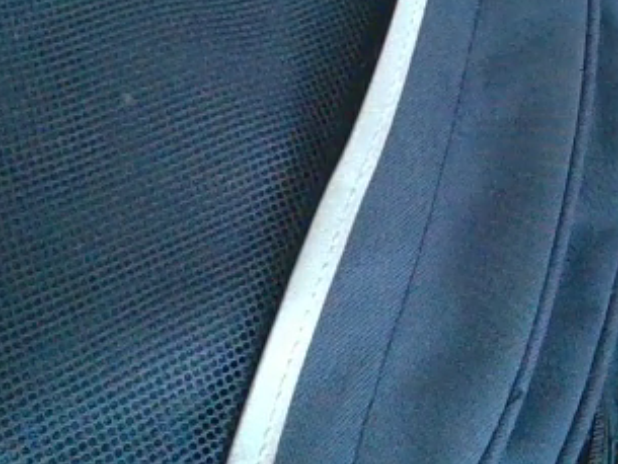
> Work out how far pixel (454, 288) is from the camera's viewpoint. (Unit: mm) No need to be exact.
196 mm
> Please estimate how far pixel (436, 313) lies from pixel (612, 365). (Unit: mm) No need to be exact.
82 mm
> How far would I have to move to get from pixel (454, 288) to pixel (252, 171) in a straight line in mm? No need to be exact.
56 mm
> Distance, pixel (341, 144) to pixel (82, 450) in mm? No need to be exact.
94 mm
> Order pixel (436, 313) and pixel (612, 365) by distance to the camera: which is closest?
pixel (436, 313)
